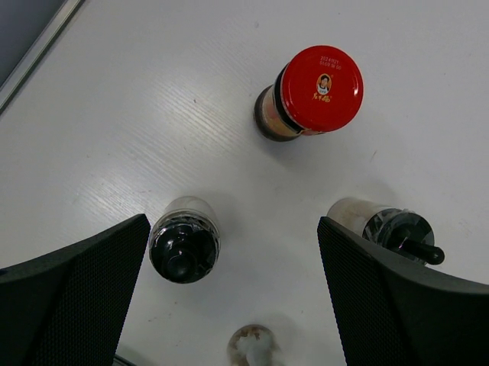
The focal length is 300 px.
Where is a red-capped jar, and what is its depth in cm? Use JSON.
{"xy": [315, 97], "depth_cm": 22.6}
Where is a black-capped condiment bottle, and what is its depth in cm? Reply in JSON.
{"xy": [184, 238], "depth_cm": 23.0}
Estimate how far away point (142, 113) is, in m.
0.334
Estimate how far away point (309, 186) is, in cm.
36.9
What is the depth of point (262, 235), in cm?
36.5
